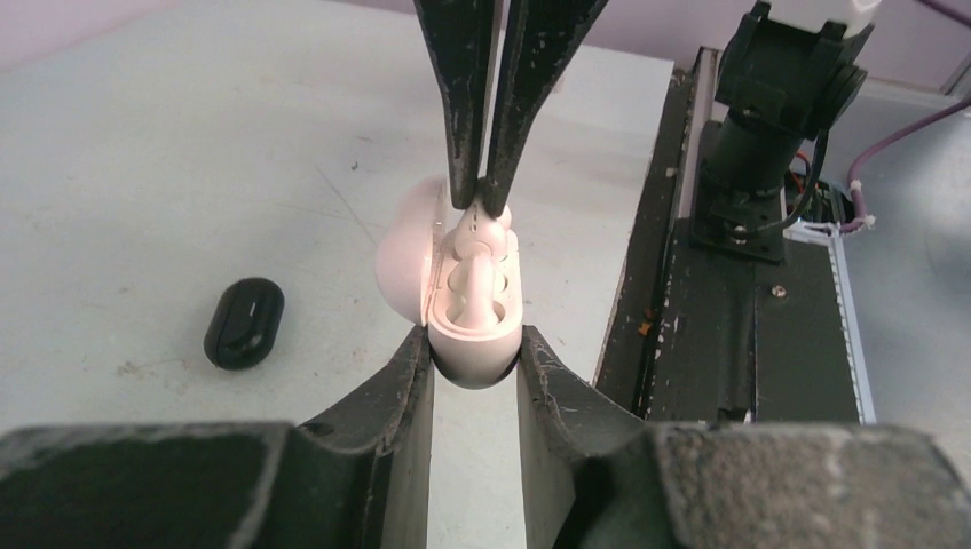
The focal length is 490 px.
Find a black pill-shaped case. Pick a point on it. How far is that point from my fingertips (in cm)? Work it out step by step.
Where the fingertips would meet: pixel (480, 334), depth ≈ 14.9 cm
Black pill-shaped case: pixel (241, 336), depth ≈ 29.0 cm
Forward = object depth - fingertip depth = 29.0 - 14.9 = 14.1 cm
Right of the fingertips ≈ -14.5 cm
Down from the fingertips ≈ 1.9 cm
Distance = √(forward² + right² + down²) = √(14.1² + (-14.5)² + 1.9²) = 20.3 cm
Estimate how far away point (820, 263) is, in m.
0.37
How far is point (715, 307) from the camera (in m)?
0.34
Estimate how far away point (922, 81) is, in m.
0.60
